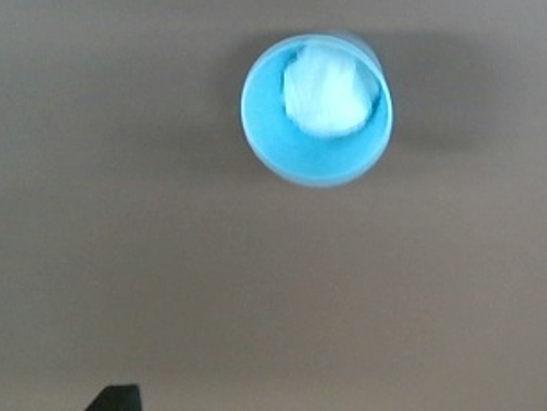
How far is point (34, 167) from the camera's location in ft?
1.604

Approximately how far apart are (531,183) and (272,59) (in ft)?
0.586

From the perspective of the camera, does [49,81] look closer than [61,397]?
Yes

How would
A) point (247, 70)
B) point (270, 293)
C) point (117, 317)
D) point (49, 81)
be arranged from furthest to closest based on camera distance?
point (117, 317)
point (270, 293)
point (49, 81)
point (247, 70)

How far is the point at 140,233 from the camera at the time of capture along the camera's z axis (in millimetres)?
493

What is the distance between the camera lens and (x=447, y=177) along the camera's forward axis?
0.430 m

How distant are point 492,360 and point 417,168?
0.152 meters

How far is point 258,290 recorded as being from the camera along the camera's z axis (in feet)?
1.618

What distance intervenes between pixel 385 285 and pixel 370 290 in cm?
1.1

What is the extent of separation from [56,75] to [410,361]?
30.4cm

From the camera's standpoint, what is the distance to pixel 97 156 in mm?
476

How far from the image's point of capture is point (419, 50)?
0.401 metres

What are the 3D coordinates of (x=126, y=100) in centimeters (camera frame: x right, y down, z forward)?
(-9.2, -6.7, 45.5)

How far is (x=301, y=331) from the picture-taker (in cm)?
49.9

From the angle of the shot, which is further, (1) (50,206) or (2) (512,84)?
(1) (50,206)

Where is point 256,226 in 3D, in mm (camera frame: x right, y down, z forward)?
(-10, 13, 473)

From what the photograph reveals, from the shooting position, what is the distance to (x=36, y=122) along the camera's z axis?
1.559 feet

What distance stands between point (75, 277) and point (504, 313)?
299 millimetres

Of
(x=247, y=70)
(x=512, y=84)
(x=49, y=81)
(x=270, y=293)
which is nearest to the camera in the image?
(x=512, y=84)

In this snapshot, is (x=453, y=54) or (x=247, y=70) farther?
(x=247, y=70)

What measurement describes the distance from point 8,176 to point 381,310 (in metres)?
0.266

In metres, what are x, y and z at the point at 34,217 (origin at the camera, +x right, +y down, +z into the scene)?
(-0.159, 0.006, 0.506)

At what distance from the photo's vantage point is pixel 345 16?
0.403 m
